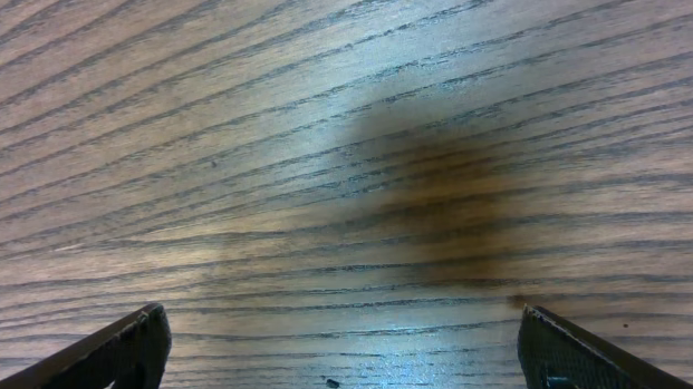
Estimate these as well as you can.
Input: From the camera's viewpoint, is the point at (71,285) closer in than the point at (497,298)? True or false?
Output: false
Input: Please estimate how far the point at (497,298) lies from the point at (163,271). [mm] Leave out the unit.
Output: 109
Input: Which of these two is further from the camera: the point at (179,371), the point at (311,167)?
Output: point at (179,371)
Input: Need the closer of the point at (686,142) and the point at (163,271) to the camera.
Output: point at (686,142)
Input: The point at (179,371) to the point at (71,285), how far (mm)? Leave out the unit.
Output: 51
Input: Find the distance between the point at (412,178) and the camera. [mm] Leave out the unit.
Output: 104
